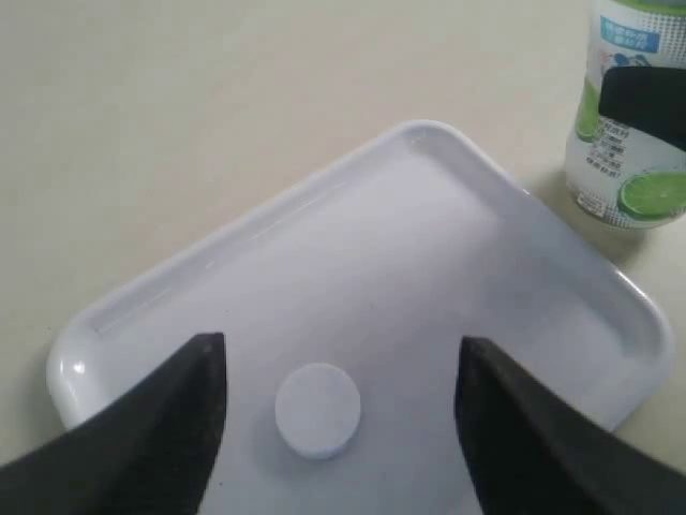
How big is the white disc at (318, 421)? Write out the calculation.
Physical size: about 4.1 cm
Edge pixels: (318, 364), (318, 458)
Apparent size = 458 - 364 = 94 px
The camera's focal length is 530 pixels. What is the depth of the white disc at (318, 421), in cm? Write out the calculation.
Depth = focal length * physical size / apparent size = 530 * 4.1 / 94 = 23.1 cm
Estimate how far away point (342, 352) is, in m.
0.267
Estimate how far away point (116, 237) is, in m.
0.307
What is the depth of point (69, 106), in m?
0.362
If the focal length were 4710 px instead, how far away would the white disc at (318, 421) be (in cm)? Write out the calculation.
Depth = focal length * physical size / apparent size = 4710 * 4.1 / 94 = 205.4 cm
